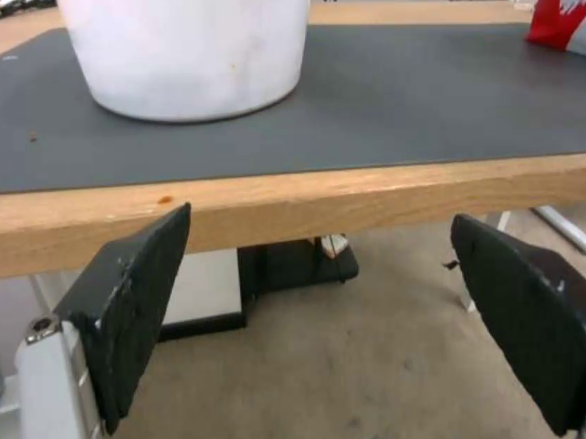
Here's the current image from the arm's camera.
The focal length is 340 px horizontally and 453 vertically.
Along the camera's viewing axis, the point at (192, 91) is 24.8 centimetres out.
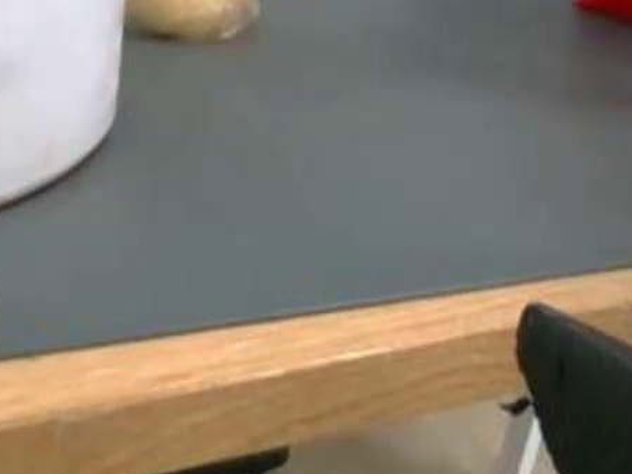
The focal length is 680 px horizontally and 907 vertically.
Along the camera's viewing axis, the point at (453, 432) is 144.5 centimetres out.
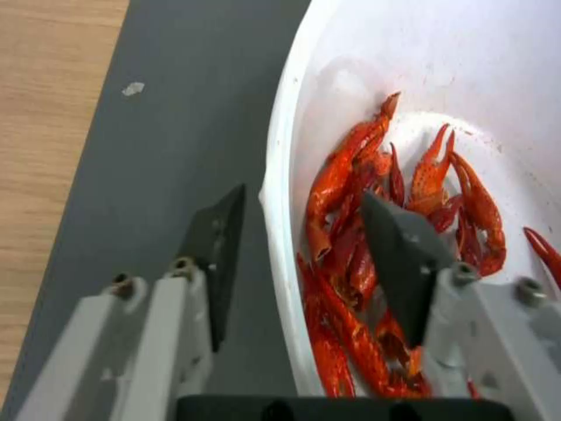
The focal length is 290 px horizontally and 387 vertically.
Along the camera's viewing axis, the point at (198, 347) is 8.3 centimetres out.
